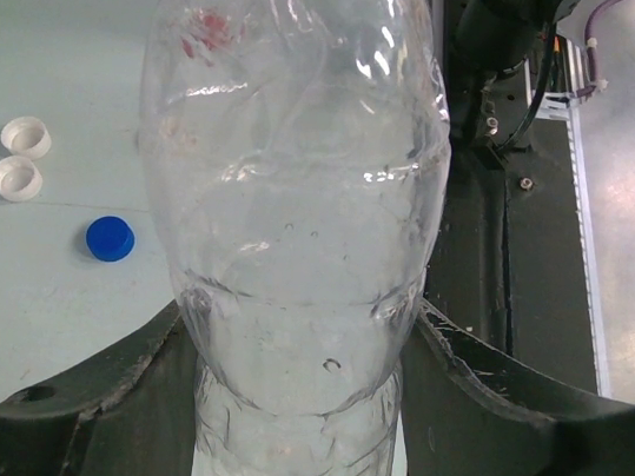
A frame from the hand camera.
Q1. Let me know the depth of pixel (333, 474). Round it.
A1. roughly 11 cm

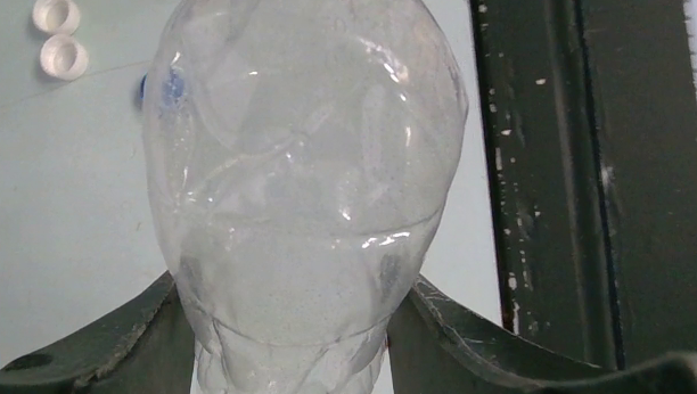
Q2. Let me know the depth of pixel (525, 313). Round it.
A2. roughly 31 cm

